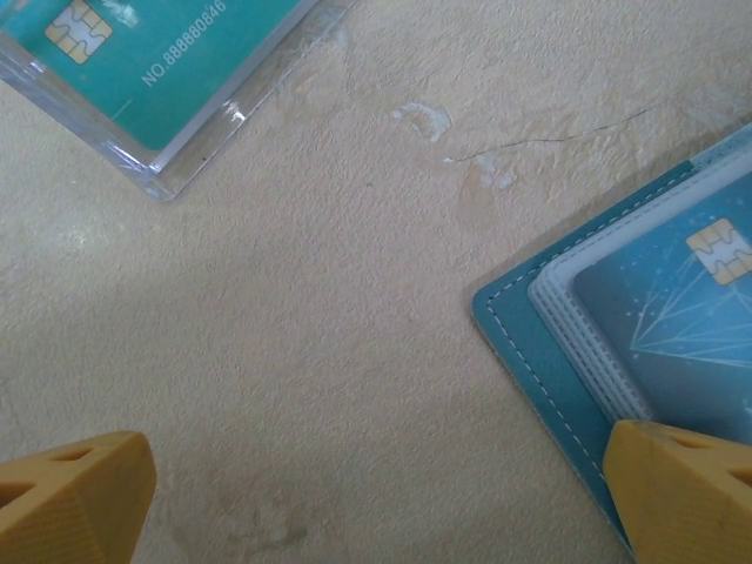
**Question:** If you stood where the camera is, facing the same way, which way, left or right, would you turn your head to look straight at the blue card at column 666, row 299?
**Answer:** right

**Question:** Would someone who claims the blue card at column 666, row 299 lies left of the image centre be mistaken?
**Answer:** yes

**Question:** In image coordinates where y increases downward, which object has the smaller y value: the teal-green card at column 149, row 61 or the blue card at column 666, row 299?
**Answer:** the teal-green card

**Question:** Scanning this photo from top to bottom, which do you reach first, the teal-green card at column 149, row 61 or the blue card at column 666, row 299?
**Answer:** the teal-green card

